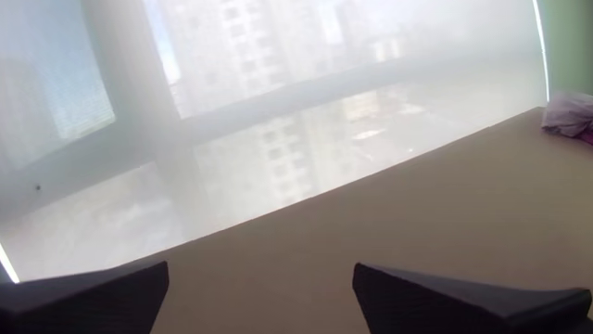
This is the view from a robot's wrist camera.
Report the depth value at point column 30, row 143. Answer in meters. Answer in a sentence.
The estimated depth of point column 30, row 143 from the camera is 0.544 m.
Which is the closer of the two, point column 186, row 62 or point column 282, row 326? Answer in a sentence.
Comparing how far point column 186, row 62 and point column 282, row 326 are from the camera, the nearer is point column 282, row 326.
Tell me which of point column 50, row 261 and point column 206, row 261 sits nearer to the lens. Answer in a sentence.
Between point column 50, row 261 and point column 206, row 261, the one that comes first in depth is point column 206, row 261.
Calculate the distance from point column 30, row 143 to point column 206, row 261. Answer in meters. Answer in a sentence.
The Euclidean distance from point column 30, row 143 to point column 206, row 261 measures 0.514 m.
need distance point column 186, row 62 to point column 282, row 326
Answer in meters. Answer in a sentence.
The segment joining point column 186, row 62 and point column 282, row 326 has a length of 0.544 m.
How far into the scene is point column 23, row 99, counting from the camera in meters? Answer in a sentence.
Point column 23, row 99 lies at roughly 0.518 m from the camera.
What depth does the camera see point column 68, row 151 at in meters? Answer in a sentence.
Measured from the camera, point column 68, row 151 is 0.581 m away.
how far apart point column 23, row 99 and point column 50, row 261
Answer in meters. Answer in a sentence.
Taking depth into account, point column 23, row 99 and point column 50, row 261 are 0.416 m apart.
